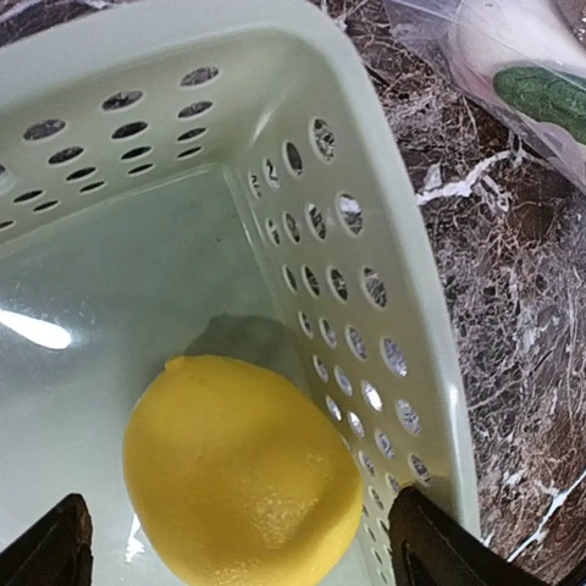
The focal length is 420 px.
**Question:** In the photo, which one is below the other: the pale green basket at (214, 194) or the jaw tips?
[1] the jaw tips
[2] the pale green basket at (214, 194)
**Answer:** 1

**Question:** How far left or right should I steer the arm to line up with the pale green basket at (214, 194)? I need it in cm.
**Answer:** 0.9cm to the left

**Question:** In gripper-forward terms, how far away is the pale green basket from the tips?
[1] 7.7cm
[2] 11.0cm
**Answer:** 1

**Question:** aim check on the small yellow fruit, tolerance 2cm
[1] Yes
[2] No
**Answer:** 1

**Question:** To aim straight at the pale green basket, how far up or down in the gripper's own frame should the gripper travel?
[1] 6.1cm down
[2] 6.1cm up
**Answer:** 2

